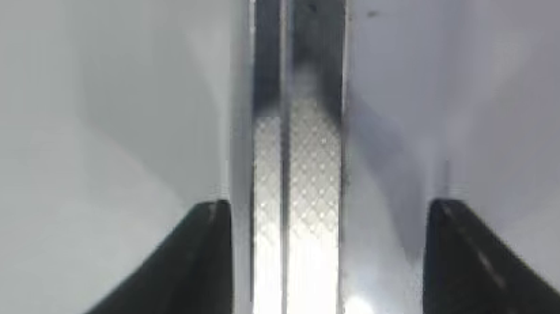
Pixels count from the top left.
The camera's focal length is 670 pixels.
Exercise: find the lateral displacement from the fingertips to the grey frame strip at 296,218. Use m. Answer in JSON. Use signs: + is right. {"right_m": -0.006}
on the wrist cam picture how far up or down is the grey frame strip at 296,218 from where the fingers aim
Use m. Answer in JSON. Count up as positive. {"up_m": 0.004}
